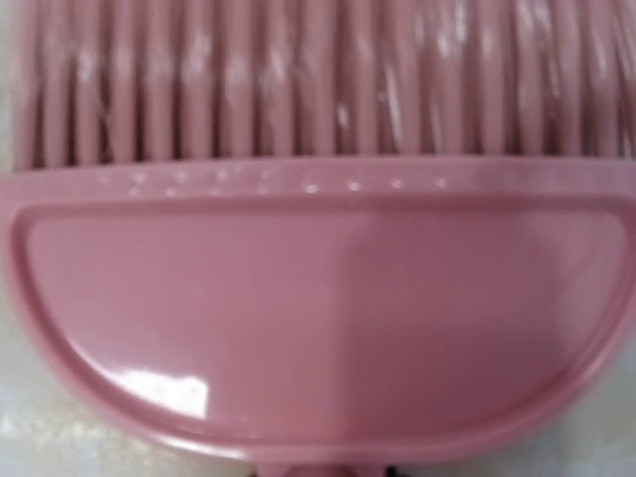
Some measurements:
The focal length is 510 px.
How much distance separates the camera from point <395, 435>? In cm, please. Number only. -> 8.7
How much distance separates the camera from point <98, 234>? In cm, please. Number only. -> 8.8
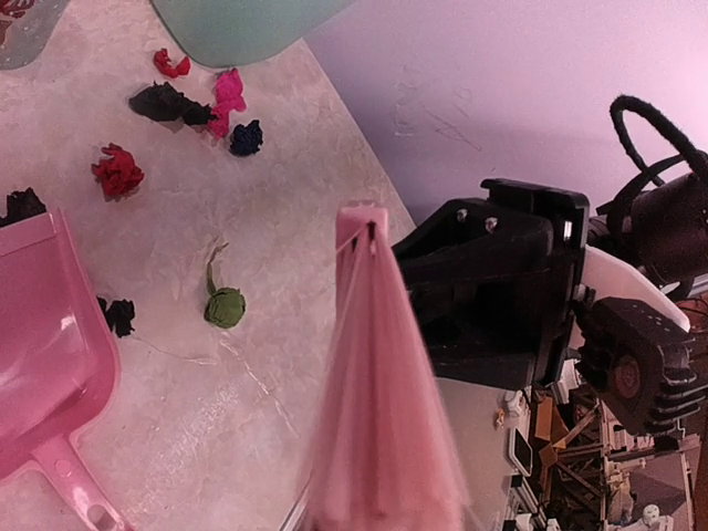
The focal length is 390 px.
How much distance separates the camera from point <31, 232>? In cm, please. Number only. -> 17.6
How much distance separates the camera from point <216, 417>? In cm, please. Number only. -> 27.7
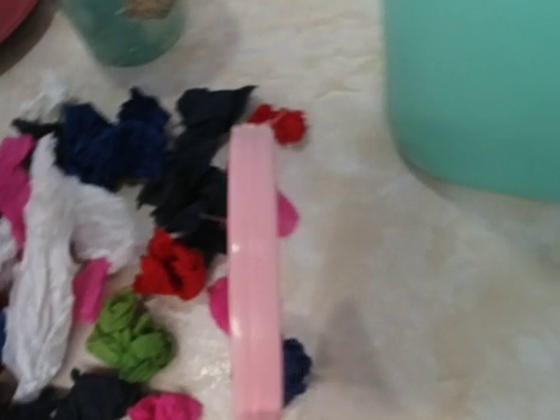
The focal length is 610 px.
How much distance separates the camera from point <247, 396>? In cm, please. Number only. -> 11.3
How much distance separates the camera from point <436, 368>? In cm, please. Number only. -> 28.7
